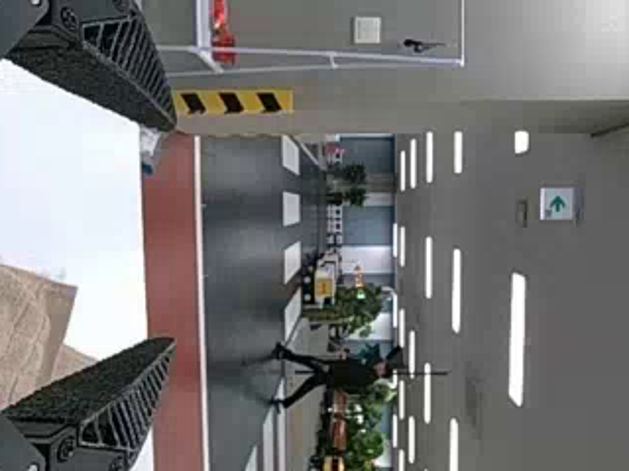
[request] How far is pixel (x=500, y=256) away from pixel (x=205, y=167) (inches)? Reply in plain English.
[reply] A straight line from pixel (x=500, y=256) to pixel (x=205, y=167) would be 125.7 in long.
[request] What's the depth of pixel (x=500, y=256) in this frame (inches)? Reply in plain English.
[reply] The estimated depth of pixel (x=500, y=256) from the camera is 178.0 in.
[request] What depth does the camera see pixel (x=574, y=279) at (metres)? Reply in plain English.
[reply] The estimated depth of pixel (x=574, y=279) from the camera is 2.939 m.
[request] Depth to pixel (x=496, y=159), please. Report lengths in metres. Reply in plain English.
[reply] The camera sees pixel (x=496, y=159) at a depth of 4.658 m.
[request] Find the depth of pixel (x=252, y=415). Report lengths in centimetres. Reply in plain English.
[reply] Measured from the camera, pixel (x=252, y=415) is 458.3 cm away.
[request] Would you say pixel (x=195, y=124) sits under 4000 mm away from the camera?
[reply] yes
